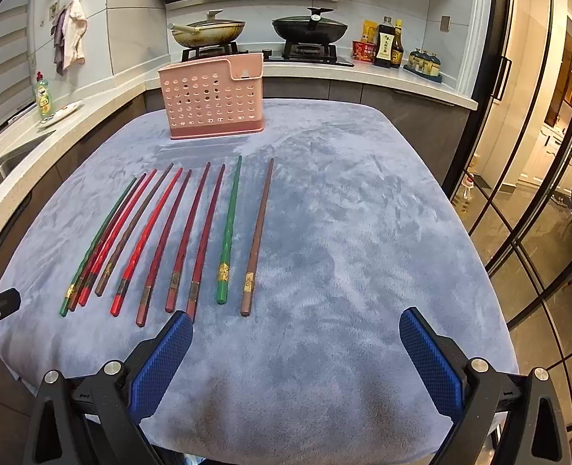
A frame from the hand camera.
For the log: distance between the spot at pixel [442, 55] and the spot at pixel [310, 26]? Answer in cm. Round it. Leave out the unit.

72

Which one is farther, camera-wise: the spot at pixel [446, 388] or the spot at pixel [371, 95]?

spot at pixel [371, 95]

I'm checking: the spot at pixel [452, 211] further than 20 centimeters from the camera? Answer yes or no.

Yes.

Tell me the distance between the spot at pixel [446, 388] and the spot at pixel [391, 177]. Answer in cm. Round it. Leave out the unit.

32

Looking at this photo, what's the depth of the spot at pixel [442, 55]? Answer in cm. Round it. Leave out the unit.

88

